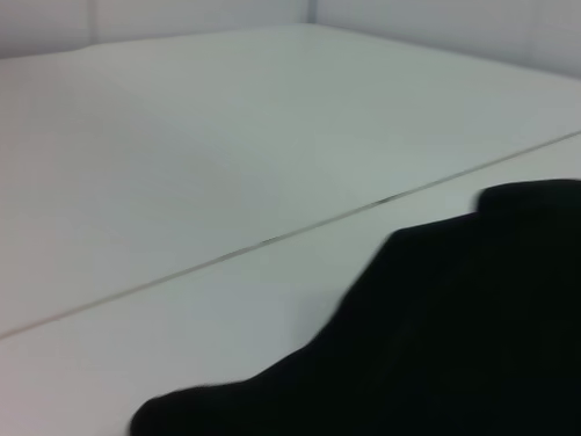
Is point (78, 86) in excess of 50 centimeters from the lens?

Yes.

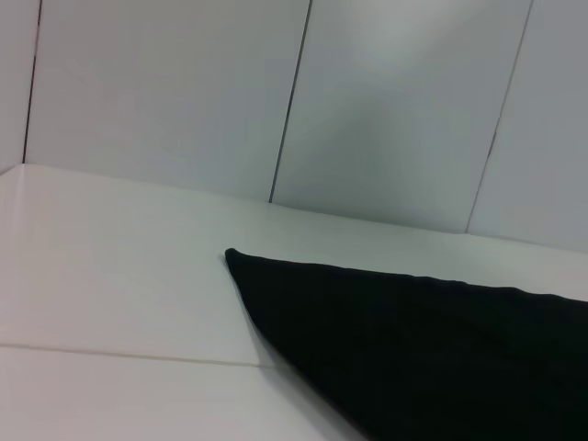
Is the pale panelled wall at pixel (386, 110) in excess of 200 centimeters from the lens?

No.

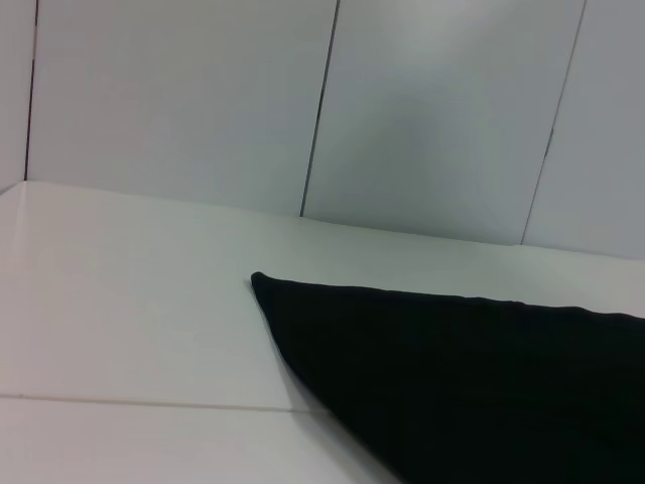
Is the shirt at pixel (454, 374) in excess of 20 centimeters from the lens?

Yes.

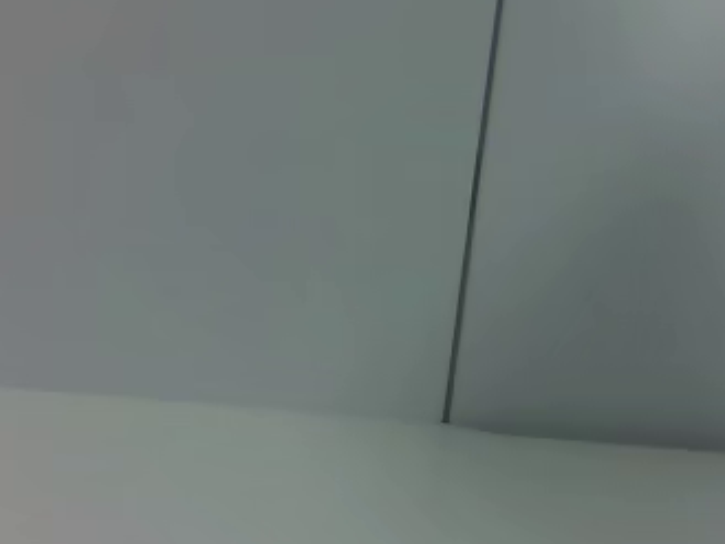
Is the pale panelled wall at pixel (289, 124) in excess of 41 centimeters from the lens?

Yes.

